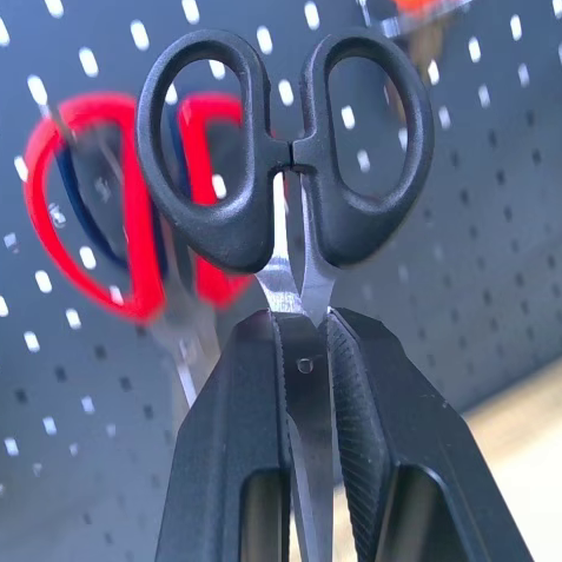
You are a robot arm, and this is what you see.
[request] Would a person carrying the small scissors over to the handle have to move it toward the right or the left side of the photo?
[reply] Right.
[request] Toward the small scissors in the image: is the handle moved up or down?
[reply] Down.
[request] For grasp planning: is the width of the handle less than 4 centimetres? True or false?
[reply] True.
